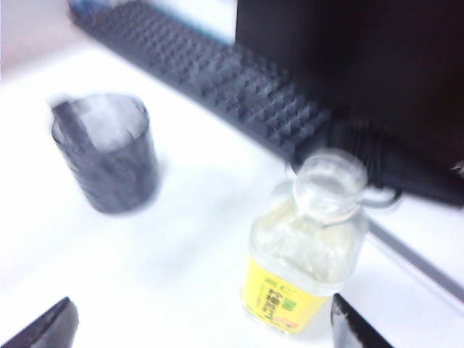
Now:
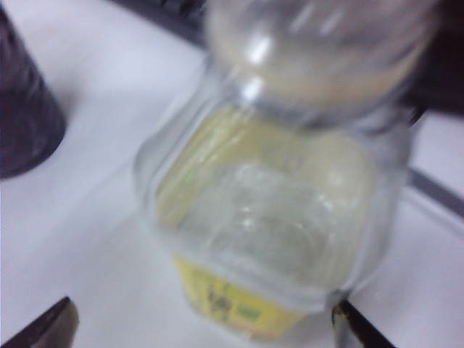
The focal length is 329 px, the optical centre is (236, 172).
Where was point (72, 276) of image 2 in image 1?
[158, 283]
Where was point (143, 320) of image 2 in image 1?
[203, 315]
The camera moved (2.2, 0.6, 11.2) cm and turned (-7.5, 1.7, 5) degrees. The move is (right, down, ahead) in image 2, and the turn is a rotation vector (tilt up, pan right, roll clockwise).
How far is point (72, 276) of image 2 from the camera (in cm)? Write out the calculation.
Same point in image 1: (158, 283)
Lens distortion: small
Corrected for the turn = (158, 283) rotated by (7.5, -1.7, -5) degrees = (158, 244)
Disparity in x = 158 - 72 = 86 px
Pixels from centre = 158 - 236 = -78 px
Depth = (focal length * move right - pixels from centre * move ahead) / disparity = (329 * 2.2 - (-78) * 11.2) / 86 = (723.8 - (-873.6)) / 86 = 1597.4 / 86 = 18.6 cm
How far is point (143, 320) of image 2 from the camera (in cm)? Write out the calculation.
Same point in image 1: (203, 315)
Lens distortion: small
Corrected for the turn = (203, 315) rotated by (7.5, -1.7, -5) degrees = (205, 269)
Disparity in x = 205 - 143 = 62 px
Pixels from centre = 205 - 236 = -31 px
Depth = (focal length * move right - pixels from centre * move ahead) / disparity = (329 * 2.2 - (-31) * 11.2) / 62 = (723.8 - (-347.2)) / 62 = 1071 / 62 = 17.3 cm
